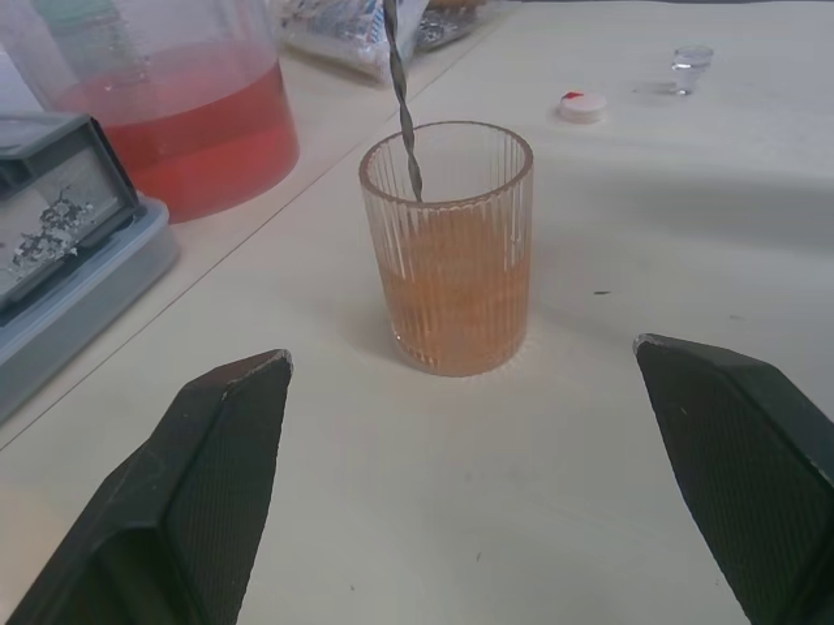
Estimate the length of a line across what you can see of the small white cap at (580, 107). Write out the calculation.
True size ≈ 3.3 cm
Edge pixels: (558, 104), (600, 111)
Size in pixels = √((600 - 558)² + (111 - 104)²) = 43 px
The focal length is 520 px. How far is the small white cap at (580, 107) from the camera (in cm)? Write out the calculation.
Distance = focal length × true size / size in pixels = 520 × 3.3 / 43 = 39.9 cm
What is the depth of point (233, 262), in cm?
33.1
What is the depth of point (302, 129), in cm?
46.1
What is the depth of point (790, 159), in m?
0.323
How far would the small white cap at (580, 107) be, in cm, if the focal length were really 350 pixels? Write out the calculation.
Distance = focal length × true size / size in pixels = 350 × 3.3 / 43 = 26.9 cm
